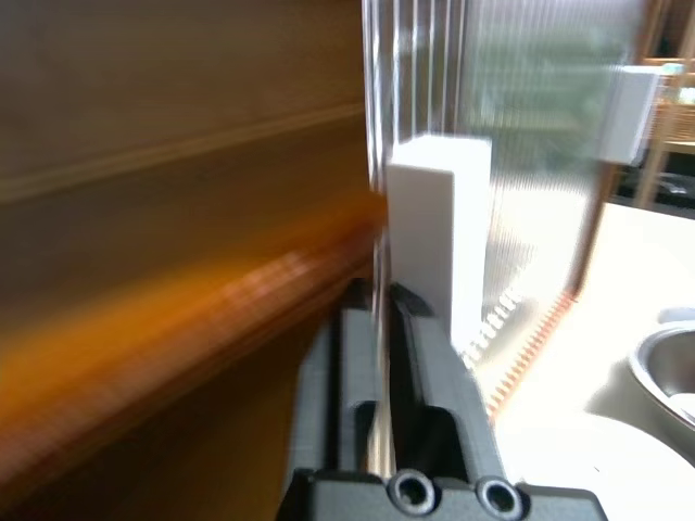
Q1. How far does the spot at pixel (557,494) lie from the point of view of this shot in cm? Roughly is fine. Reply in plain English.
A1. From the viewpoint of this photo, the spot at pixel (557,494) is 6 cm away.

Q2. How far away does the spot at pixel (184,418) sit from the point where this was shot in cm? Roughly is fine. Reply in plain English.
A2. From the lens, the spot at pixel (184,418) is about 12 cm away.

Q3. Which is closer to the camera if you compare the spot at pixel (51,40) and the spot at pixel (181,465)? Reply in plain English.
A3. From the camera's viewpoint, the closer of the spot at pixel (51,40) and the spot at pixel (181,465) is the spot at pixel (51,40).

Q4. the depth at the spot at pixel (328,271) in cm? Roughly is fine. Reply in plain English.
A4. The spot at pixel (328,271) appears at a camera distance of 10 cm.

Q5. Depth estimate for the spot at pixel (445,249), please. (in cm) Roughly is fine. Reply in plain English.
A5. From where the picture was taken, the spot at pixel (445,249) is about 10 cm away.

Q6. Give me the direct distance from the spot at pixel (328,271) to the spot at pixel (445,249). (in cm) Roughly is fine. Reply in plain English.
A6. A straight line from the spot at pixel (328,271) to the spot at pixel (445,249) would be 3 cm long.

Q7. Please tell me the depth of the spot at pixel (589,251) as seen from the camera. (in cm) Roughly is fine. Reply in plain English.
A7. The image puts the spot at pixel (589,251) at a depth of 36 cm.

